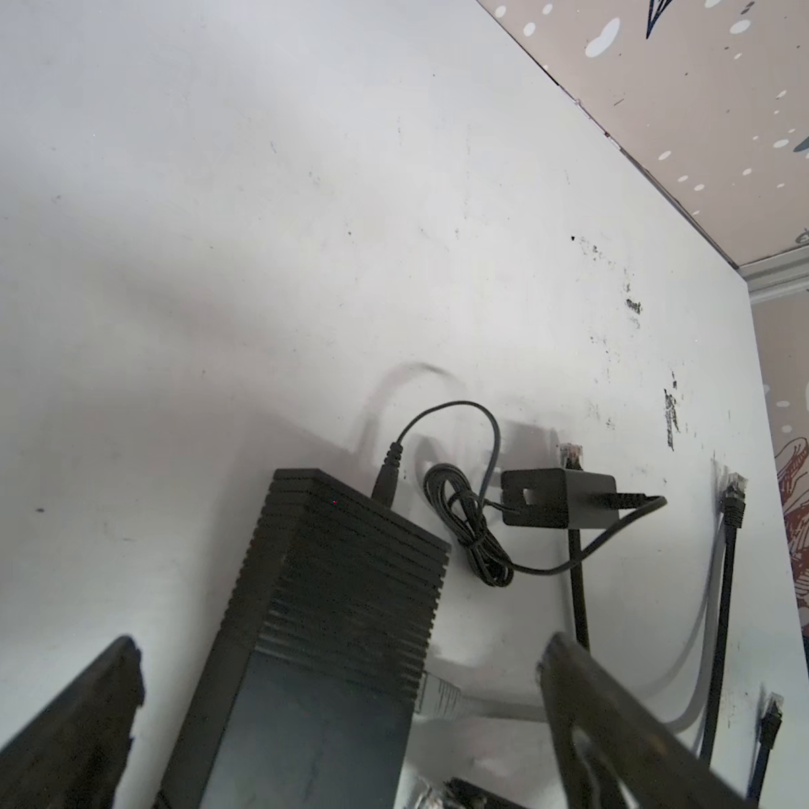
- right or left: which way should the small black adapter at <556, 496> be moved, in this photo, to come into line with the gripper?
- Left.
- Which way does the small black adapter at <556, 496> have to go in the picture to reach the switch at <325, 631>? Up or down?
- Down.
- Which way along the image's horizontal axis does the switch at <325, 631> need to go to meet the small black adapter at <556, 496>? Reply with left or right.
- Right.
- Depth check: is the small black adapter at <556, 496> closer to or farther from the camera than the switch at <325, 631> is? Answer closer or farther.
- Farther.
